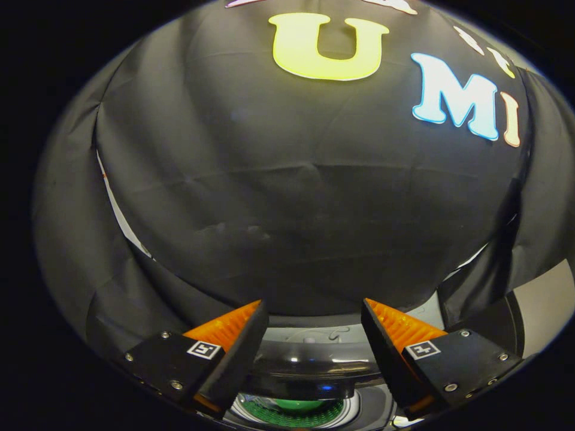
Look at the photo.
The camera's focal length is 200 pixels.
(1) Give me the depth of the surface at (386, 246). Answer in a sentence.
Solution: I'd say 57.4 centimetres.
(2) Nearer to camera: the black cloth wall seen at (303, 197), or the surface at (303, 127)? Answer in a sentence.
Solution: That would be the surface at (303, 127).
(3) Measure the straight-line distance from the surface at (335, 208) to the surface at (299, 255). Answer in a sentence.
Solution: It's about 19.9 centimetres.
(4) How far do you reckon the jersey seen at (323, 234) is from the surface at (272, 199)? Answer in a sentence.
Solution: I can't find the jersey in this picture.
